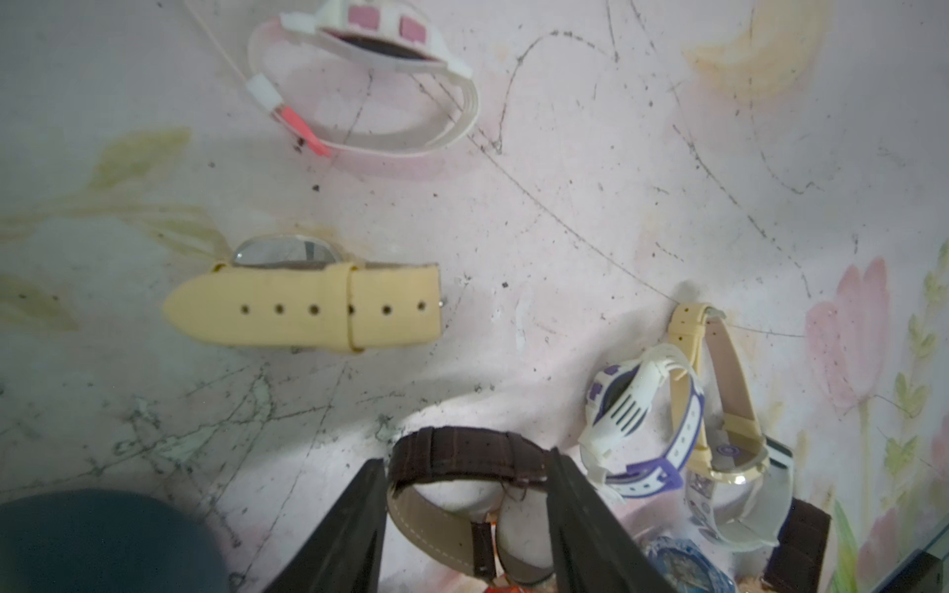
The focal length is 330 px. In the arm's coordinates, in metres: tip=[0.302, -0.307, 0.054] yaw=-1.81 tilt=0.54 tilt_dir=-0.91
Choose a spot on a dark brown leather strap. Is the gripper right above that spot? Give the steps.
Dark brown leather strap: at (464, 456)
Where the gripper would land: (453, 452)
Offset right in the image ≈ 0.004 m
Offset up in the image ≈ -0.002 m
Image right, in the arm's axes = (cos(yaw), sin(yaw)) = (cos(-1.81), sin(-1.81)) = (-0.237, -0.972)
Image up, in the arm's axes = (-sin(yaw), cos(yaw)) = (0.972, -0.237)
Move = offset right × image right + offset up × image up = 0.004 × (-0.237, -0.972) + (-0.002) × (0.972, -0.237) = (-0.003, -0.003) m
New position = tip + move = (0.302, -0.307) + (-0.003, -0.003) = (0.299, -0.310) m
Length of the move = √((-0.003)² + (-0.003)²) = 0.004 m
Lined up (within 0.02 m)? 0.004 < 0.02, so yes
